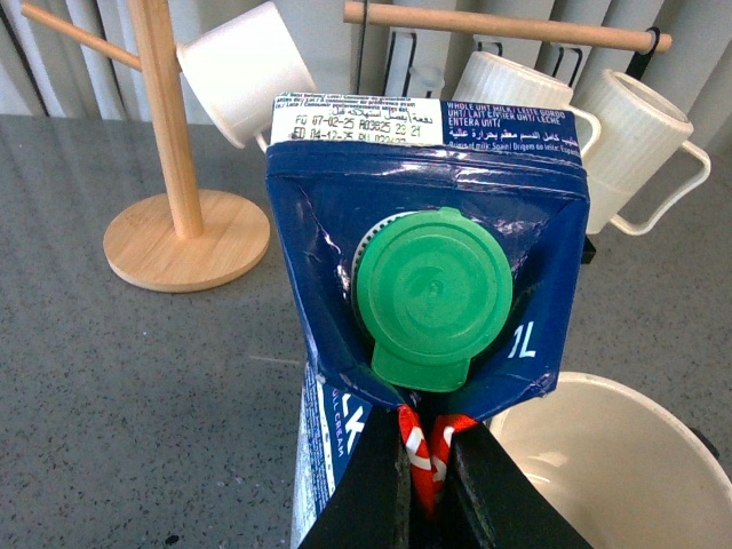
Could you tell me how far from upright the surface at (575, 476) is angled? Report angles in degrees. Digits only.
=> 9
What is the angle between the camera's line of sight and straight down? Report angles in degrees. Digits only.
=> 51
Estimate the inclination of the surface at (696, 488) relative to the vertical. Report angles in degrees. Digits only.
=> 8
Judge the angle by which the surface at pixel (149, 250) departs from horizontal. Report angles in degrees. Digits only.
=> 3
